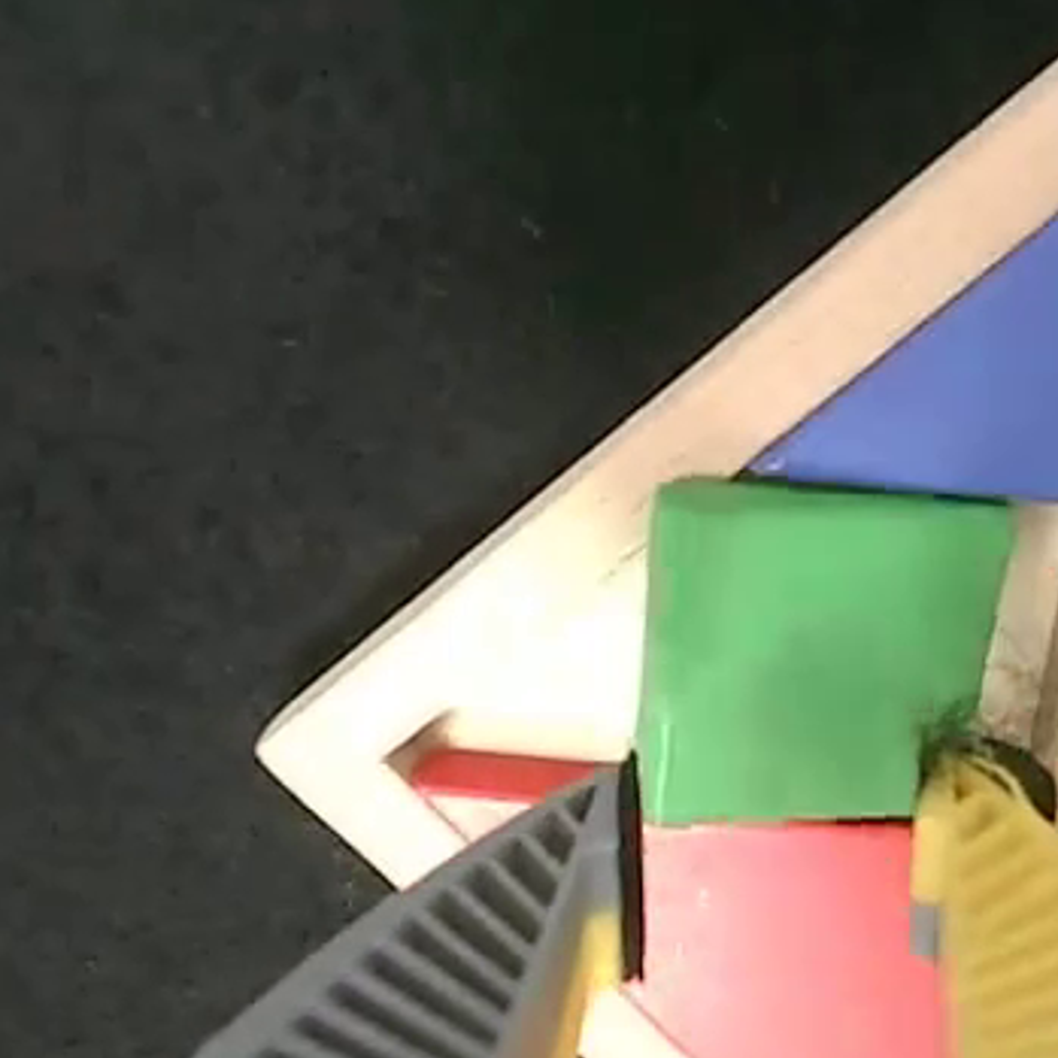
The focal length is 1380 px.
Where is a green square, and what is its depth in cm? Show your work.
Location: (816, 616)
Opposite edges: (646, 648), (982, 669)
Size in pixels = sqrt((982 - 646)^2 + (669 - 648)^2) = 337 px
Real size: about 3.3 cm
Distance = focal length * real size / size in pixels = 1380 * 3.3 / 337 = 13.5 cm
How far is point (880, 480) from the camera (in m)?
0.131
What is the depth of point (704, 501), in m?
0.126
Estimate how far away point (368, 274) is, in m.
0.126
